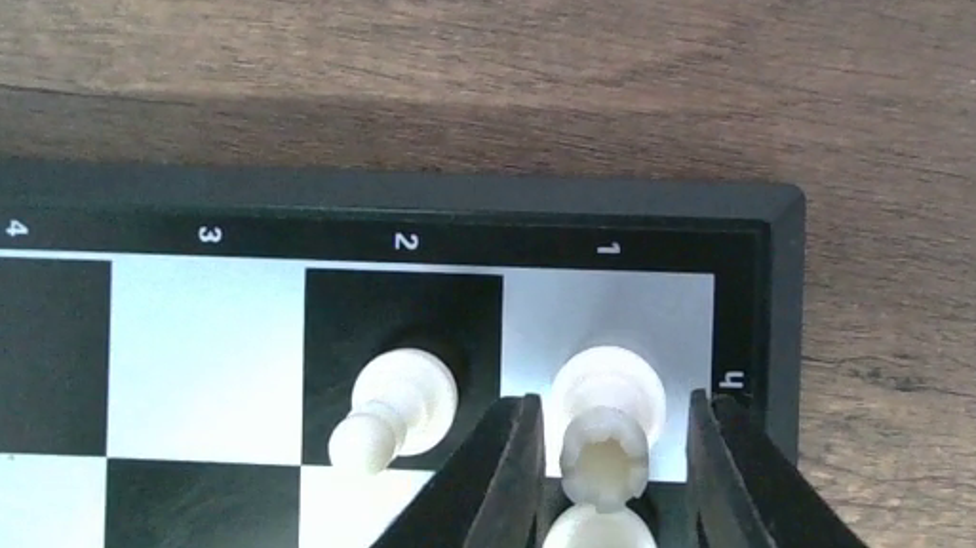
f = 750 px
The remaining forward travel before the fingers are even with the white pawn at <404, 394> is 1.4 centimeters.
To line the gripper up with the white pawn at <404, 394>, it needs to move 3.1 centimeters left.
